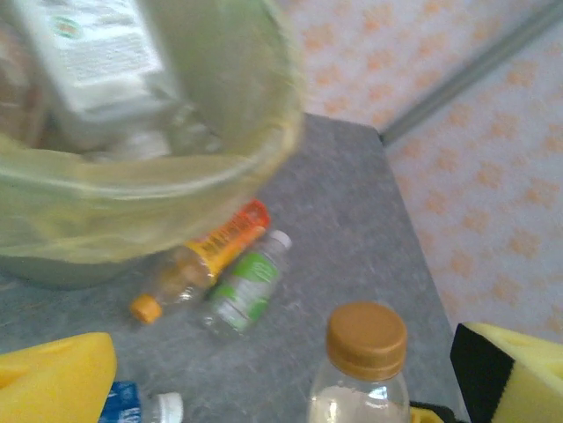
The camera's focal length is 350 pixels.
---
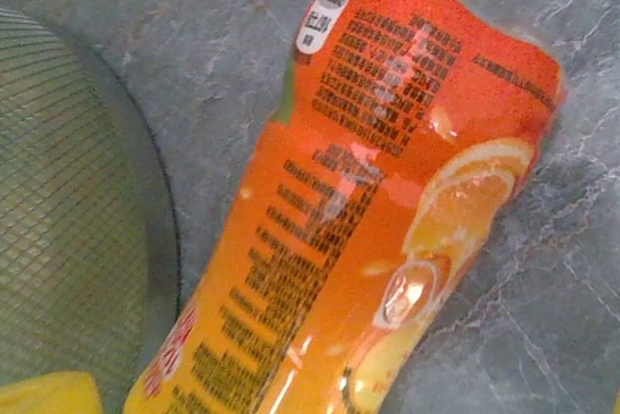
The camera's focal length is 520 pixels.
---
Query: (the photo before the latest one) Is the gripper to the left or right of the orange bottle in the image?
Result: right
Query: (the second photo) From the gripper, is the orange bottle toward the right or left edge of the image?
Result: right
